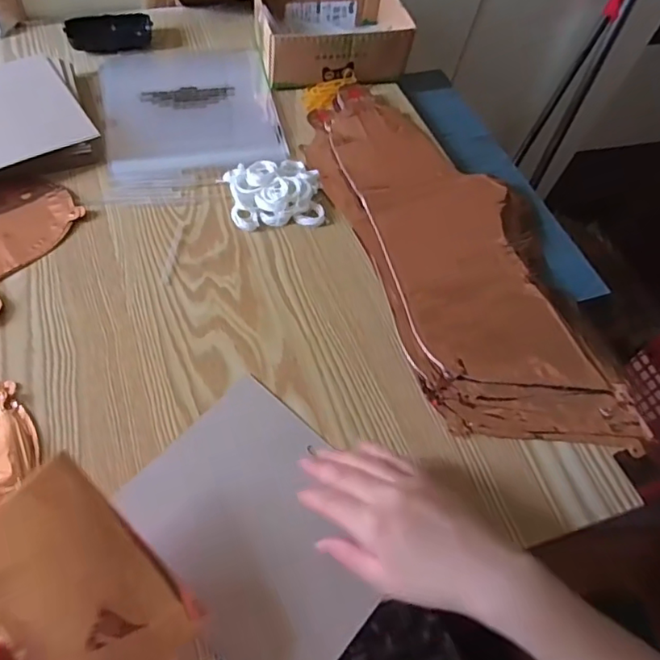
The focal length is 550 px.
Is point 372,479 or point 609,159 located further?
point 609,159

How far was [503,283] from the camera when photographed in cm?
58.2

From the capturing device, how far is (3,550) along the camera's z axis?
0.311 metres

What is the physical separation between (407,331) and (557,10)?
93.2cm

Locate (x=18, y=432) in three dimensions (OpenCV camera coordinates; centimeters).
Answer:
(-25.4, 8.2, 42.1)

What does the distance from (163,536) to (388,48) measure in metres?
0.608

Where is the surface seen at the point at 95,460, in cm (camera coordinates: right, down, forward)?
(-18.8, 10.3, 42.1)

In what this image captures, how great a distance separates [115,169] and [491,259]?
423mm

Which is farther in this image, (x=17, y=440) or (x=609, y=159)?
(x=609, y=159)

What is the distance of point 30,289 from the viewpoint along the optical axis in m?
0.493

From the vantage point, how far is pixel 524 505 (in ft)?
1.514

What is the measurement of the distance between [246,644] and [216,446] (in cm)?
13.6

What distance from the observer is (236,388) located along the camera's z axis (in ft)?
1.547

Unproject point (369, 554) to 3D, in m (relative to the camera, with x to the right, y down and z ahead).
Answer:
(0.023, 0.142, 0.358)

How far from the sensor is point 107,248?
529mm

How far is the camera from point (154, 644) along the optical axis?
13.06 inches

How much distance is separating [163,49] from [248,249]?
1.243 ft

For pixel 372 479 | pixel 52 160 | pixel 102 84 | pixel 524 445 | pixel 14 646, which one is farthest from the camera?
pixel 102 84

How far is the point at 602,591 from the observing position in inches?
30.44

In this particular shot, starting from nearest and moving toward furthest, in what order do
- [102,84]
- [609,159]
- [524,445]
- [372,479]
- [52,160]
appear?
[372,479] → [524,445] → [52,160] → [102,84] → [609,159]

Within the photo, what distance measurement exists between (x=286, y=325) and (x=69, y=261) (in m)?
0.225

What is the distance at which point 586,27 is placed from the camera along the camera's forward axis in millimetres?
1111

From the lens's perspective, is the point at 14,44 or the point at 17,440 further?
the point at 14,44
